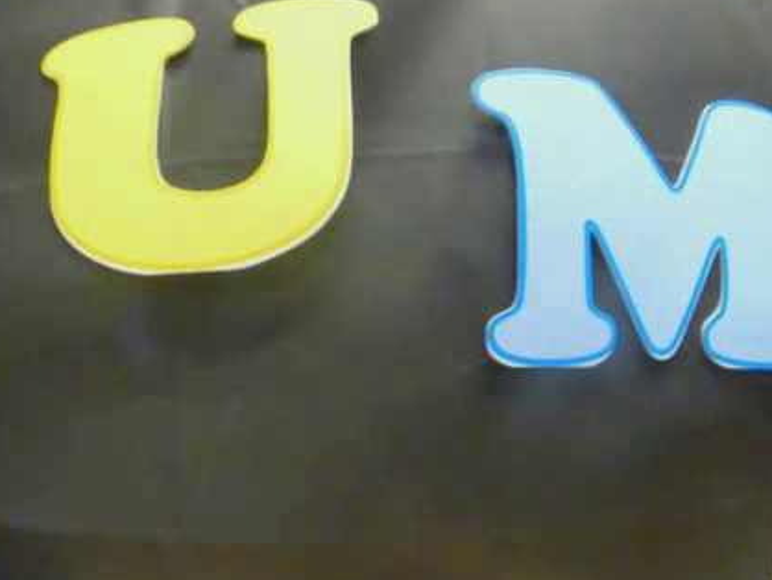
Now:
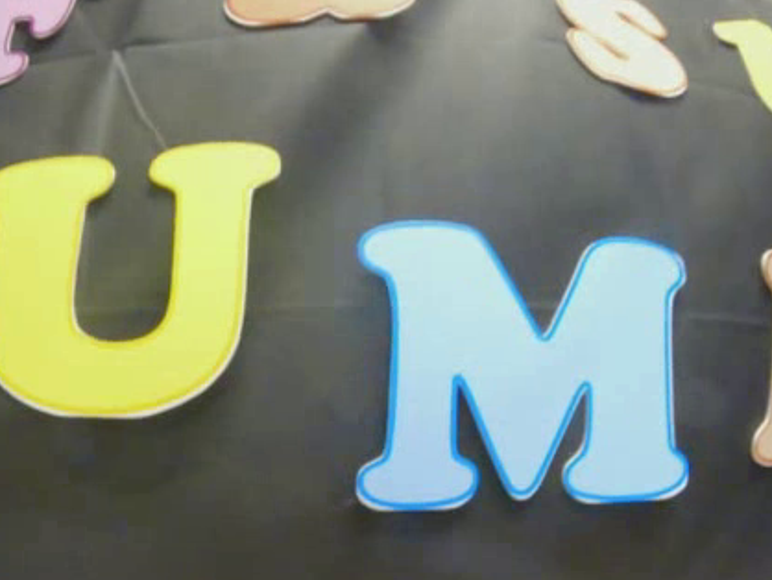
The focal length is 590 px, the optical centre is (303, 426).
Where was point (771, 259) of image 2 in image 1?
out of view
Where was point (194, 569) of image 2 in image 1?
[304, 447]
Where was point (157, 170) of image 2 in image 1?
[243, 24]
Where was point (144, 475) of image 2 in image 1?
[246, 341]
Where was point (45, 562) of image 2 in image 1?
[131, 449]
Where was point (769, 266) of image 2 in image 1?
out of view
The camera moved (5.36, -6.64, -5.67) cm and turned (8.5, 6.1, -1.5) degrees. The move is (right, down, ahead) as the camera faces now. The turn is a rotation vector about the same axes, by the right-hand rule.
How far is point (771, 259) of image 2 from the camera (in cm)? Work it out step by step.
Match in image 1: out of view, so can't triangulate
Depth by eye ≈ 48.3 cm
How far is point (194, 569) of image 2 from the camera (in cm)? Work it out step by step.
Match in image 1: (304, 447)
Lens distortion: too large to triangulate
Depth by eye ≈ 57.5 cm
